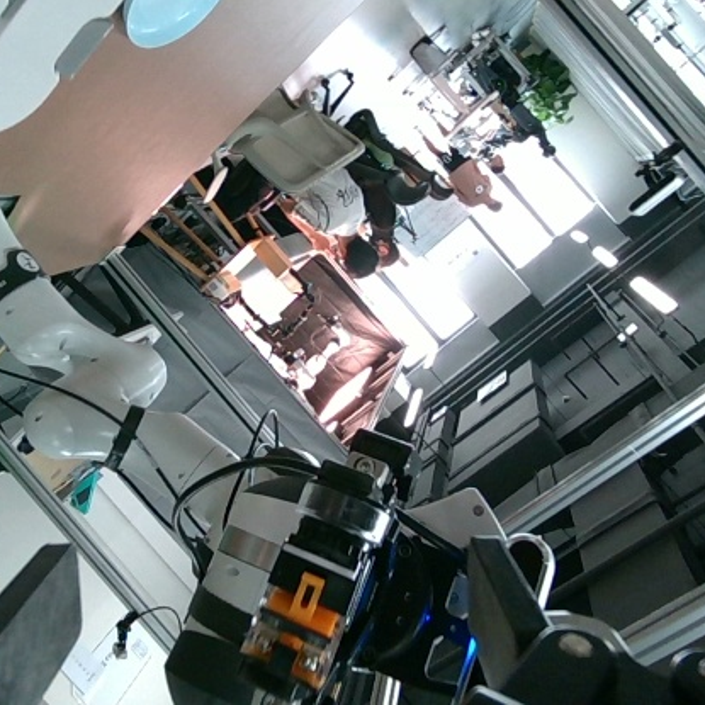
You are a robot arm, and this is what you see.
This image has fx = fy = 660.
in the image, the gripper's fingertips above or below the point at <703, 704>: above
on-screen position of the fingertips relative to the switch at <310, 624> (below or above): above
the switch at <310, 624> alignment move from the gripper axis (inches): right: 0, then down: 2
